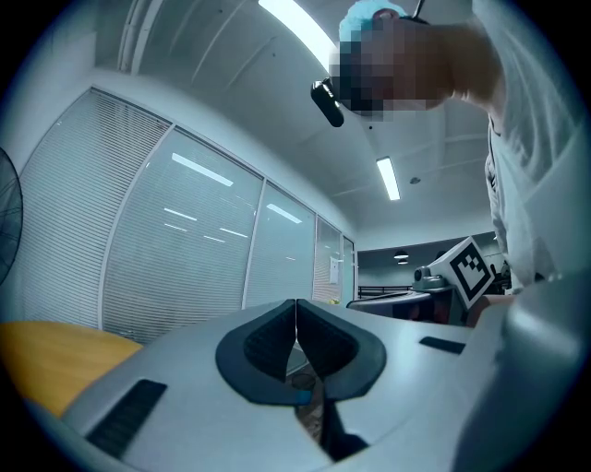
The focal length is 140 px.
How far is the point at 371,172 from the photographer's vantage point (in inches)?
110.13

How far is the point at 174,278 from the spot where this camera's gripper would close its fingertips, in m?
1.119

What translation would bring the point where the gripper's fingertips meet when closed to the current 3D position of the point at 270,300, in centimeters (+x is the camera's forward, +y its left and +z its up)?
(126.7, 27.8, -65.3)

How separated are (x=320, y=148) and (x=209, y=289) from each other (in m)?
2.837

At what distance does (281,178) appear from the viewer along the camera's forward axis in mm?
1804

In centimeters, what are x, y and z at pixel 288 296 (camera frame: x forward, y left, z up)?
(158.8, 8.6, -74.7)

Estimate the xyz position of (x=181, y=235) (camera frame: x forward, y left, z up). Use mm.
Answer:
(858, 840, -9)

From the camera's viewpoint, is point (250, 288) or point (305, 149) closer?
point (250, 288)

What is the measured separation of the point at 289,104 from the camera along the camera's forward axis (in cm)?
170.3

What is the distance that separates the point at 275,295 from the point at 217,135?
179.4 cm

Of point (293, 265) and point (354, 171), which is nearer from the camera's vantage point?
point (293, 265)

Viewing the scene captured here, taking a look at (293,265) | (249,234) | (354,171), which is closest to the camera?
(249,234)

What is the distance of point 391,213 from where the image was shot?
3447 mm

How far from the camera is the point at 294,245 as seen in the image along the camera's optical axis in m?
1.794

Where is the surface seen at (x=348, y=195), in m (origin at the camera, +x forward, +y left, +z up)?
(3.634, -1.456, 1.065)

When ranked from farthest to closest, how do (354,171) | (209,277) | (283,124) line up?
(354,171), (283,124), (209,277)

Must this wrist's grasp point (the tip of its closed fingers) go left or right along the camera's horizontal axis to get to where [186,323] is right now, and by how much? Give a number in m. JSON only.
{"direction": "left", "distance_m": 0.811}

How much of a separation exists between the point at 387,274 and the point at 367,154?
5570 millimetres

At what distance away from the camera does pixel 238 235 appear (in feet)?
4.043

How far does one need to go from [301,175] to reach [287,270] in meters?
1.542

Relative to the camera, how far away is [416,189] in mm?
3019

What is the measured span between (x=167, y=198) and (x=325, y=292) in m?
2.391

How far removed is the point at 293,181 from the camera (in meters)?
2.004

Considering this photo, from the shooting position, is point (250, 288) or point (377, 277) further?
point (377, 277)

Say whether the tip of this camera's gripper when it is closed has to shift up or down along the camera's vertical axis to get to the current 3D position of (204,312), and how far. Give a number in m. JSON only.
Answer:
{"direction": "down", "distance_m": 0.555}

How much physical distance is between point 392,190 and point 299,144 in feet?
6.273

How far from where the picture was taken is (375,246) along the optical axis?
139.45 inches
